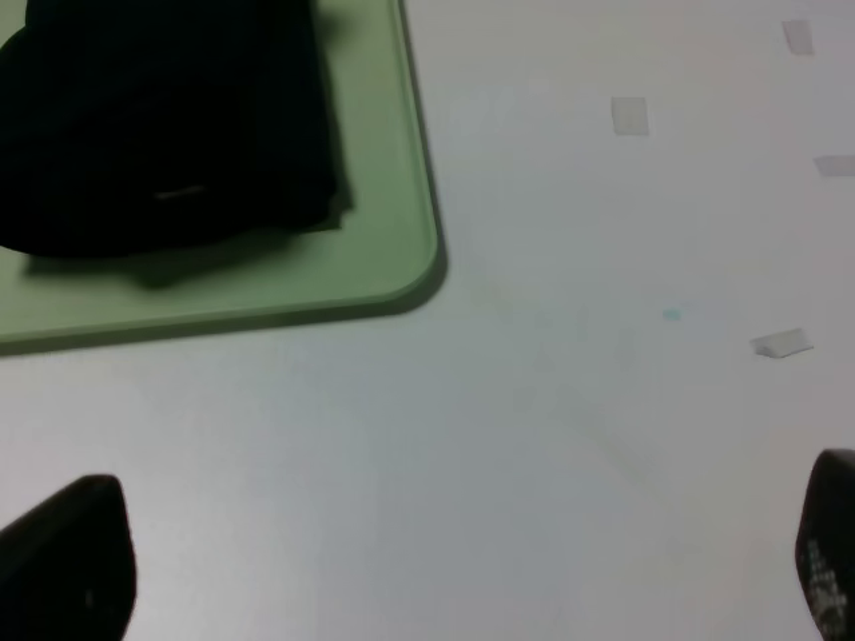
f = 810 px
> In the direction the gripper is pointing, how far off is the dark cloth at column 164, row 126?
265 millimeters.
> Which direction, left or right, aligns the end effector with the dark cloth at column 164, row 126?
Left.
